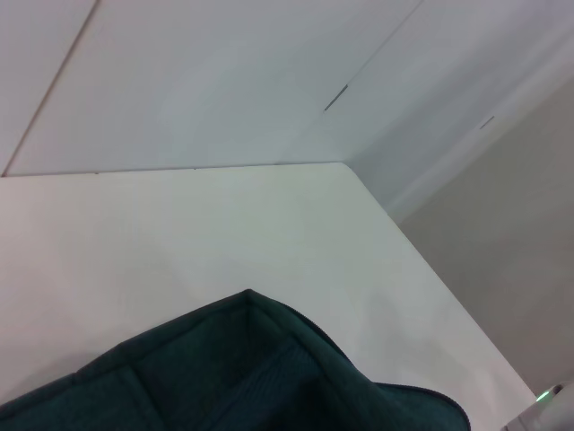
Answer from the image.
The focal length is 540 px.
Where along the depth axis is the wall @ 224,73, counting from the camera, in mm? 496 millimetres
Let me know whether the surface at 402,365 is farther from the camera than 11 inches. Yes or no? yes
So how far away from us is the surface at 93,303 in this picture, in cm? 41.8 centimetres
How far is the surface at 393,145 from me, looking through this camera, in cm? 98.5 centimetres
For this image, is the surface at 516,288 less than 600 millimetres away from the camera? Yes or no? no
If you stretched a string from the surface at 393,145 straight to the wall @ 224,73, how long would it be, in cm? 55.1 centimetres
